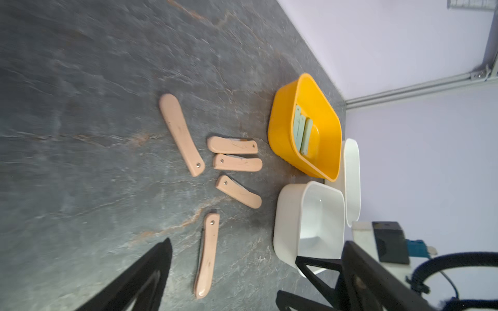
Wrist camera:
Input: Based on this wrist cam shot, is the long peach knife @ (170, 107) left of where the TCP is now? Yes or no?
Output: Yes
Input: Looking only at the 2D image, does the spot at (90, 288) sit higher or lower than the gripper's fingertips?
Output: The spot at (90, 288) is lower in the 2D image.
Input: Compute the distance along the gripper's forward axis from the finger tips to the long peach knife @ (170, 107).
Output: It's 5.7 inches.
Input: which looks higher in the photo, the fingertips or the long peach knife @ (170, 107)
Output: The long peach knife @ (170, 107) is higher in the photo.
